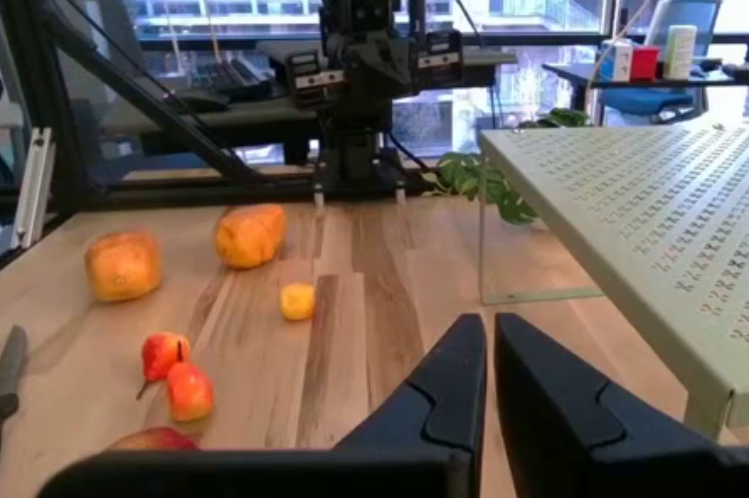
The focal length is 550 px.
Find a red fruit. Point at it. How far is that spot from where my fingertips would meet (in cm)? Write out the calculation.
Where the fingertips would meet: at (496, 332), depth ≈ 10.9 cm
Red fruit: at (187, 381), depth ≈ 33.9 cm
Forward = object depth - fingertip depth = 33.9 - 10.9 = 23.0 cm
Right of the fingertips ≈ -17.1 cm
Down from the fingertips ≈ 7.0 cm
Straight-line distance = √(forward² + right² + down²) = √(23.0² + (-17.1)² + 7.0²) = 29.5 cm
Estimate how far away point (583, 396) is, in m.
0.070
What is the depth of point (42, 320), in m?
0.452
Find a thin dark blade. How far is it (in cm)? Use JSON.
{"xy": [7, 370], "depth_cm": 38.4}
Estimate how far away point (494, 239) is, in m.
0.616
